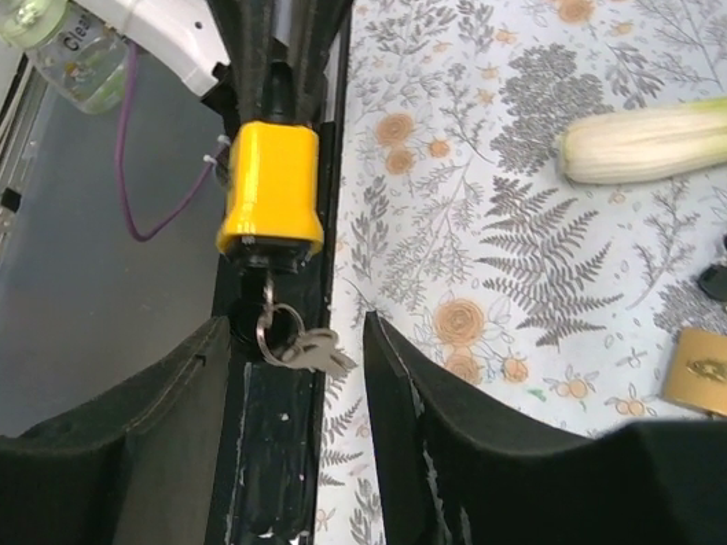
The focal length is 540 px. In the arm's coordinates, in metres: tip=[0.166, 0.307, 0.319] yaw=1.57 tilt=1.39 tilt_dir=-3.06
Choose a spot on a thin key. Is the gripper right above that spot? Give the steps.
Thin key: pixel (715, 287)
Going straight down, the gripper lands at: (472, 467)
Offset right in the picture ≈ 0.178 m
Offset up in the picture ≈ 0.103 m
Picture right, in the arm's axes = (cos(yaw), sin(yaw)) = (cos(1.57), sin(1.57)) = (0.001, 1.000)
Picture up, in the arm's axes = (-sin(yaw), cos(yaw)) = (-1.000, 0.001)
Move = offset right * picture right + offset up * picture up = 0.178 * (0.001, 1.000) + 0.103 * (-1.000, 0.001) = (-0.103, 0.178) m
New position = tip + move = (0.166, 0.307) + (-0.103, 0.178) = (0.063, 0.485) m
Distance to move = sqrt((-0.103)^2 + 0.178^2) = 0.206 m
Lined up (within 0.02 m)? 0.206 >= 0.02, so no
